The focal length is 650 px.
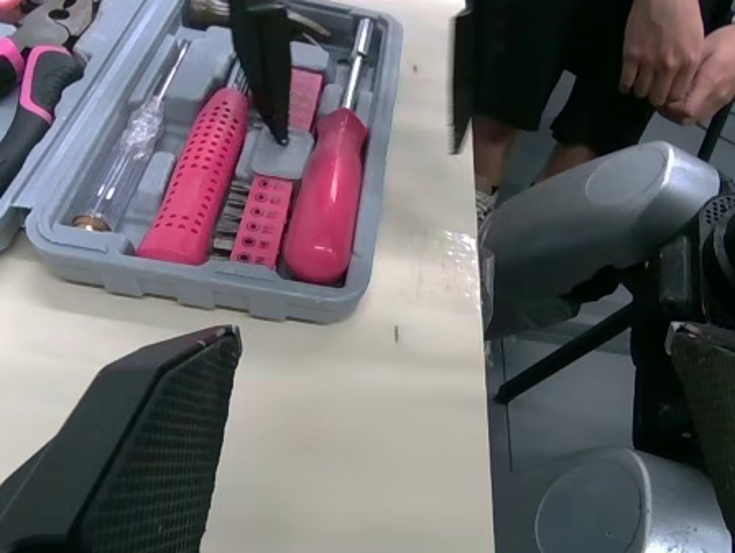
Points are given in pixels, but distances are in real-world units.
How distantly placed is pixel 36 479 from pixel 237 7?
0.21 meters

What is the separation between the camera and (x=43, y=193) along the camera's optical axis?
234 millimetres

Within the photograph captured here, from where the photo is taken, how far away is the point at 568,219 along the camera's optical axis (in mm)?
438

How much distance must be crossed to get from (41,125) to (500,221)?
343 millimetres

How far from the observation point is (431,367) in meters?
0.23

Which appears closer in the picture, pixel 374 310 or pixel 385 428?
pixel 385 428

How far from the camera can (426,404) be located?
8.82 inches

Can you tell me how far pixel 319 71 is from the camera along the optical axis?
0.31 metres

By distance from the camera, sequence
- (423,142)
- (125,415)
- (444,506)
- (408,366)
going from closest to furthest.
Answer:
(125,415), (444,506), (408,366), (423,142)

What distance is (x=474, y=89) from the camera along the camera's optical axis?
240 mm

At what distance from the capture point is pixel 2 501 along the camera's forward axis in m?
0.06

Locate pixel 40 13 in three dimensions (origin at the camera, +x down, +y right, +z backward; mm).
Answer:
(-120, -150, -306)

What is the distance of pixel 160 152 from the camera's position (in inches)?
10.62

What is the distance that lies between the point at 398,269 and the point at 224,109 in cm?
10.2

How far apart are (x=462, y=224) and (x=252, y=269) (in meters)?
0.10

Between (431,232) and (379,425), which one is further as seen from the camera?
(431,232)

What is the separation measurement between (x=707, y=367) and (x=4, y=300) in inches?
8.56

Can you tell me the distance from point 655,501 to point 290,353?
0.547 ft

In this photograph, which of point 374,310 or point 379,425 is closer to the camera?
point 379,425

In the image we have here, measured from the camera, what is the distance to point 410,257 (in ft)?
0.88

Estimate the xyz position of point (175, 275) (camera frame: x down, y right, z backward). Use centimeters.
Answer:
(0.0, -6.4, -21.9)

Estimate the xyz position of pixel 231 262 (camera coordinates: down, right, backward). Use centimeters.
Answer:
(-0.4, -4.7, -22.7)

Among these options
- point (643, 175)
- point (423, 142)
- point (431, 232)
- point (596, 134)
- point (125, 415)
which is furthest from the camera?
point (596, 134)
